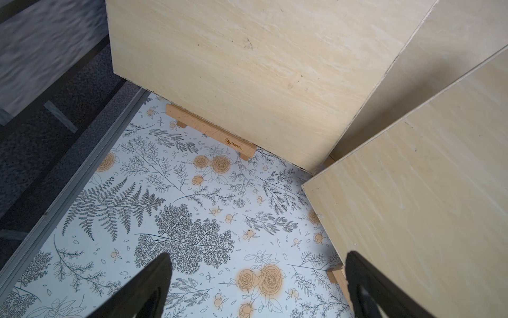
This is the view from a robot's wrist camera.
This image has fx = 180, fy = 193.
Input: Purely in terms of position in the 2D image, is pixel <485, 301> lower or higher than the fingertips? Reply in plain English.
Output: In the 2D image, pixel <485, 301> appears lower than the fingertips.
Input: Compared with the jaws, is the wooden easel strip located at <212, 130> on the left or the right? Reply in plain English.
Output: Pretty sure it's left.
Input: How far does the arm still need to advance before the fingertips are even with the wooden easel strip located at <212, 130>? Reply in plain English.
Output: About 10.5 in, forward only.
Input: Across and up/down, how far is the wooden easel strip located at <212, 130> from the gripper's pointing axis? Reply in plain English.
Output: You'd move 3.3 in left and 0.9 in down.
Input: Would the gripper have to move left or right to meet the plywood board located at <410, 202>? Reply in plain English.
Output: Right!
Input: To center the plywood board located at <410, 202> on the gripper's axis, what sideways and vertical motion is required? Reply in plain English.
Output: Move the gripper 7.6 in right and 2.4 in down.
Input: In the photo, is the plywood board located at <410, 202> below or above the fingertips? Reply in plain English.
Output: The plywood board located at <410, 202> appears above the fingertips in the photo.
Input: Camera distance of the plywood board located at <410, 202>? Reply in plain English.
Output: About 8.8 in from the camera.
